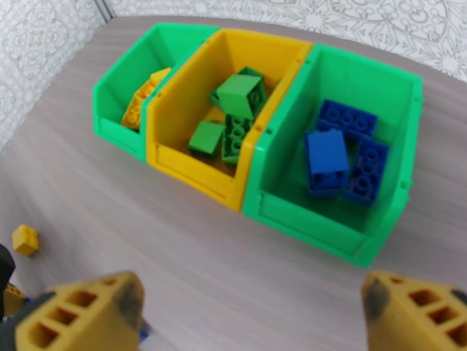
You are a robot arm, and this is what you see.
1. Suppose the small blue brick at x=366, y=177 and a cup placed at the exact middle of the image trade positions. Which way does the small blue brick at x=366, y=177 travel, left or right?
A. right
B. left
B
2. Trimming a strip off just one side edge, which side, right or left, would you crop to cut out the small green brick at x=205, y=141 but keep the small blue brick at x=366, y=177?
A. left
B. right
A
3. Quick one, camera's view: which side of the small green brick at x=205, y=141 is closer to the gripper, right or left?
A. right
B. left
A
